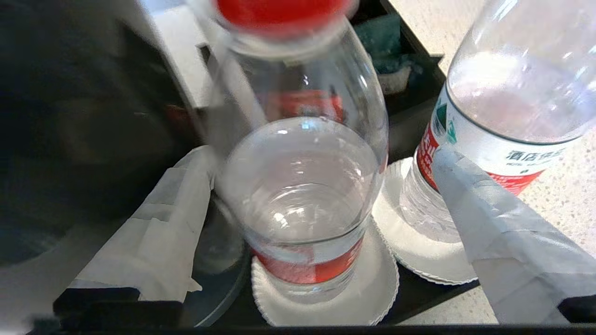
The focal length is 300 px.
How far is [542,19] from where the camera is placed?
112 millimetres

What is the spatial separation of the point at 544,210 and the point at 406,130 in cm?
13.4

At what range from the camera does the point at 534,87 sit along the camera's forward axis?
4.84 inches

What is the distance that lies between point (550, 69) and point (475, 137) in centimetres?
3.9

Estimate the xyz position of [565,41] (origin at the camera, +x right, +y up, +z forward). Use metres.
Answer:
(0.100, 0.049, 0.112)

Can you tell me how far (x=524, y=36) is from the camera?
4.58 inches

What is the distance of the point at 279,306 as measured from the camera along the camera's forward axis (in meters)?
0.202

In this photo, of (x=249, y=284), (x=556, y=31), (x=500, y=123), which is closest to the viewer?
(x=556, y=31)

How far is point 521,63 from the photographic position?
12.1 centimetres

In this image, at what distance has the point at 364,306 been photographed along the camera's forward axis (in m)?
0.201

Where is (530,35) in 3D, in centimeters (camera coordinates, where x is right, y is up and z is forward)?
(9.0, 5.3, 11.5)

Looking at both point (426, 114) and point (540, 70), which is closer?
point (540, 70)

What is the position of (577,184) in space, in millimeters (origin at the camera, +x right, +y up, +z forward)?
(248, -11, 264)

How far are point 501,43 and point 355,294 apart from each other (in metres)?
0.166

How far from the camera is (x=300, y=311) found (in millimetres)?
201

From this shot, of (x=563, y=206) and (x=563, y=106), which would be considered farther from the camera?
(x=563, y=206)

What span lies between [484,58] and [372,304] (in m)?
0.157

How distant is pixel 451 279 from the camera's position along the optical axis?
0.220 meters

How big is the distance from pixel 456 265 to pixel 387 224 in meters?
0.057

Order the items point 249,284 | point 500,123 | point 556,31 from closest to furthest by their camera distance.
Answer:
point 556,31, point 500,123, point 249,284

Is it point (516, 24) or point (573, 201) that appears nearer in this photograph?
point (516, 24)

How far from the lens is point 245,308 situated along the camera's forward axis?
218mm
